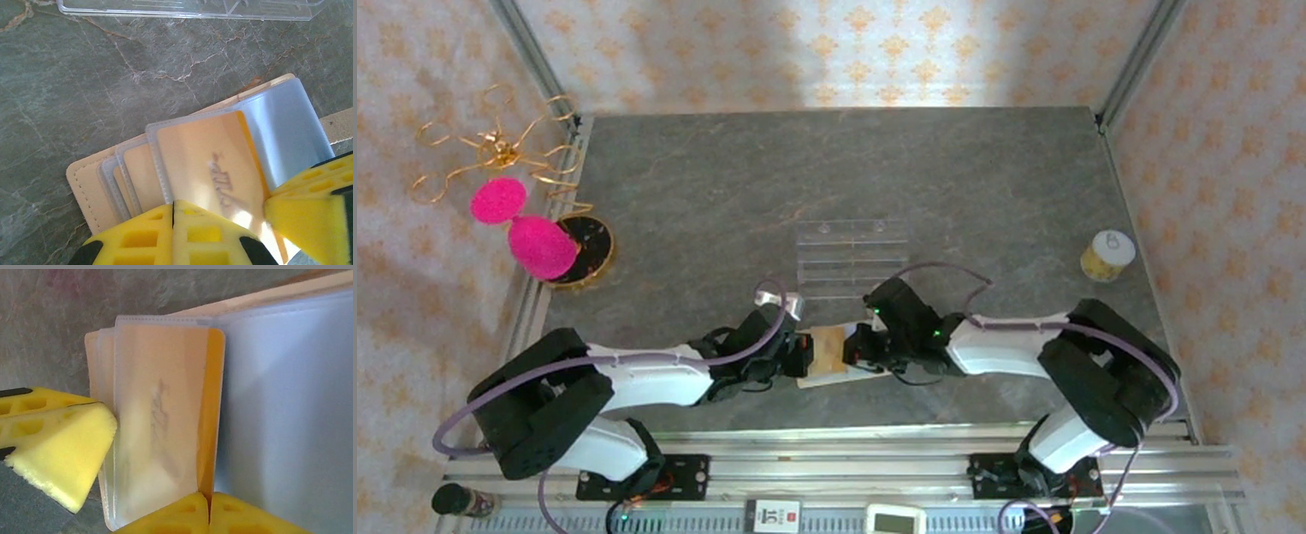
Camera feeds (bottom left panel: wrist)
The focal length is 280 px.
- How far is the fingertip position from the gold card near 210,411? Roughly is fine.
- 3 cm
